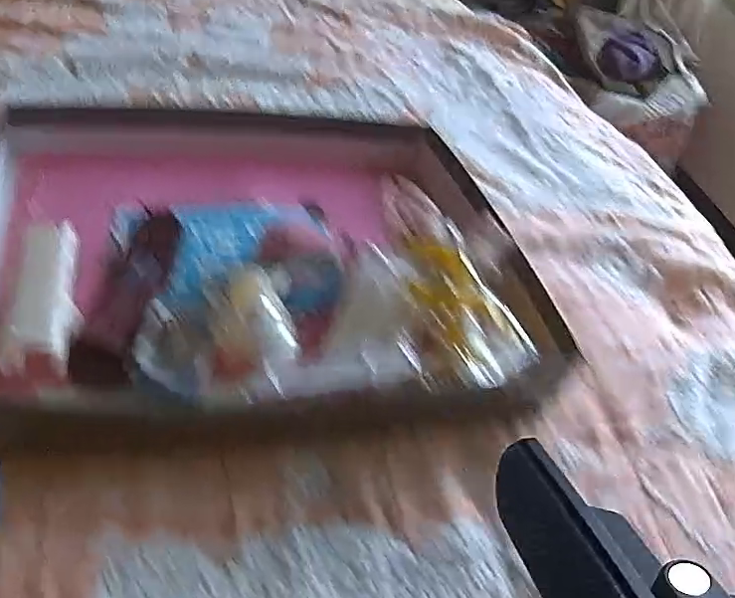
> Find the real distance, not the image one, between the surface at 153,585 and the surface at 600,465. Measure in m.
0.24 m
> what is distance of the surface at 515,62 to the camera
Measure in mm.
753 mm
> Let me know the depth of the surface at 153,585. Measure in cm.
20 cm
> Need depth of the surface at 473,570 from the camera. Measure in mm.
251 mm
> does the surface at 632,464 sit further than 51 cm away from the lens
No
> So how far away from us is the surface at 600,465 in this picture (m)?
0.31 m
